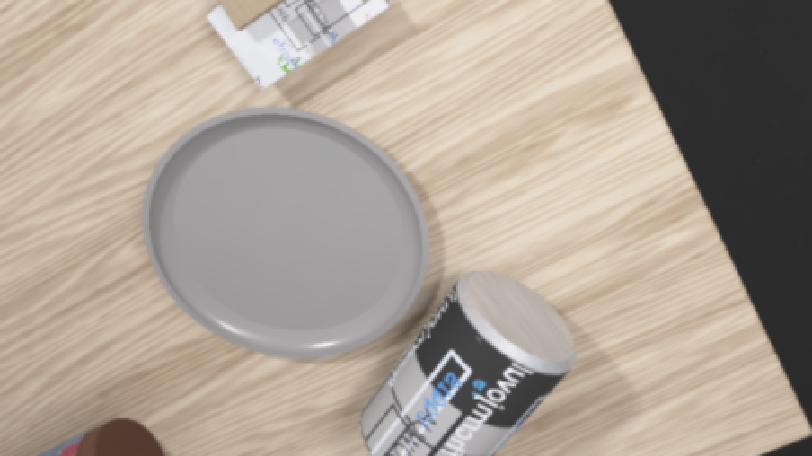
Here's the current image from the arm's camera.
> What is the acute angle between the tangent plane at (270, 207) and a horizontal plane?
0°.
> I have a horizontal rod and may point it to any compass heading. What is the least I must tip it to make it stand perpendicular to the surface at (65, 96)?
90°.
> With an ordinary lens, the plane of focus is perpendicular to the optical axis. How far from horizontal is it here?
28°.
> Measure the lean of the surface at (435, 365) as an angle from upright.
38°.
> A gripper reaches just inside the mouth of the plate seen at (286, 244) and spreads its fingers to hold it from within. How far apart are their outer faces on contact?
143 mm.
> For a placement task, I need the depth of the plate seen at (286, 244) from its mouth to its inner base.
8 mm.
